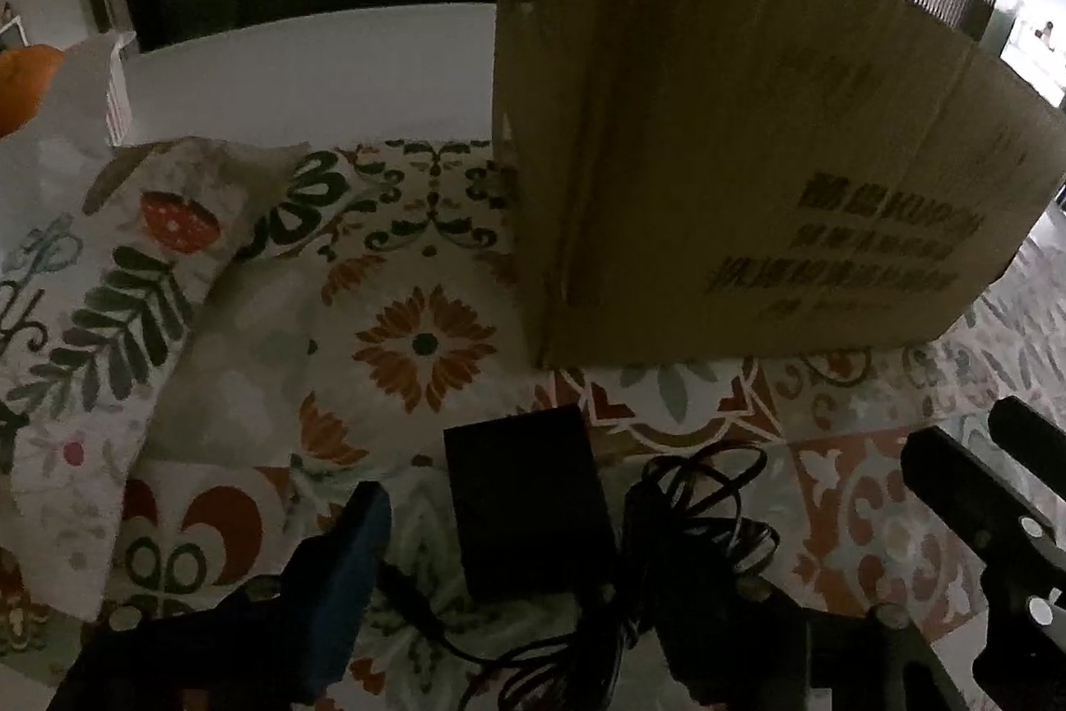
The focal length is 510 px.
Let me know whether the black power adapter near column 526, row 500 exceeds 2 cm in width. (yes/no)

yes

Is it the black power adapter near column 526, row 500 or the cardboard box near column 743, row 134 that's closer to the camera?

the cardboard box

